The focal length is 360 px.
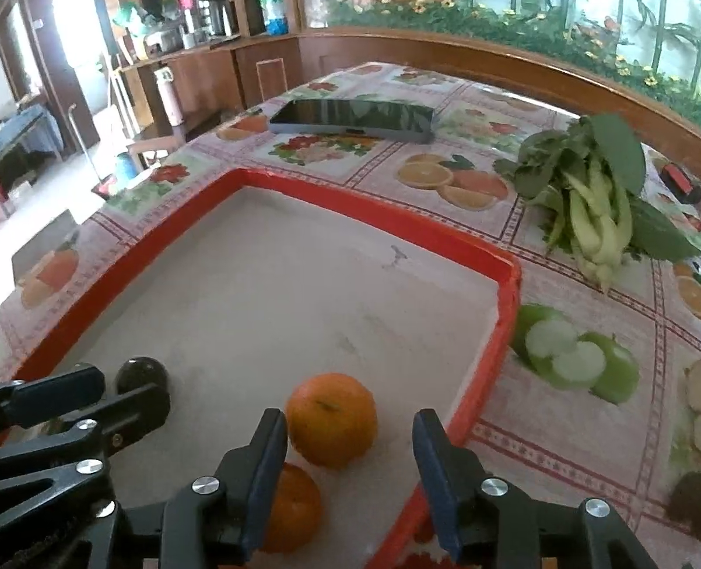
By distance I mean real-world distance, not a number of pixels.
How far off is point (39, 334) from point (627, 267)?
16.42 inches

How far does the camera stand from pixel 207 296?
192 mm

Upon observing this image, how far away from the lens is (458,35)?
890mm

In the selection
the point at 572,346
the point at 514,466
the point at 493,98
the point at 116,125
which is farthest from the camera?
the point at 116,125

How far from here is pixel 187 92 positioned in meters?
1.274

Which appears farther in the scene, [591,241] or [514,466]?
[591,241]

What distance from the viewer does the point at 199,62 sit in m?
1.135

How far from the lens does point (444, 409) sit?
144 millimetres

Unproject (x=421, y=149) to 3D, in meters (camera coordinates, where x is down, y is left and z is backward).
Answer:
(-0.122, -0.063, -0.303)

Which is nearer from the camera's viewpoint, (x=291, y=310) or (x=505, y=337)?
(x=505, y=337)

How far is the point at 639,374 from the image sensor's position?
5.73 inches

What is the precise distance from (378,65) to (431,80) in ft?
0.367

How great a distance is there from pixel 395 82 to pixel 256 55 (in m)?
0.987

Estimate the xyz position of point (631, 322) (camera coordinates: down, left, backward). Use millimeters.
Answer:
(17, -171, -168)

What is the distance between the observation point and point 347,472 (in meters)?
0.128

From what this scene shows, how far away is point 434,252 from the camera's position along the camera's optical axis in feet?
0.632

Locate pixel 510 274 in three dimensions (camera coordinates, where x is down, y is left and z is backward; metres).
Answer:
(-0.006, -0.076, -0.161)

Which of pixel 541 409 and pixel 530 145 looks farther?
pixel 530 145

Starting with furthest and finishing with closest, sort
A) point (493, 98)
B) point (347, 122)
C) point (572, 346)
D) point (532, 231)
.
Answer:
point (493, 98)
point (347, 122)
point (532, 231)
point (572, 346)

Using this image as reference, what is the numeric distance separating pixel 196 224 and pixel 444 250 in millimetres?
160

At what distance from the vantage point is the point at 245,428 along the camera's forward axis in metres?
0.141

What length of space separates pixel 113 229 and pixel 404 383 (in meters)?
0.253

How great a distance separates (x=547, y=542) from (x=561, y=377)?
0.368 ft
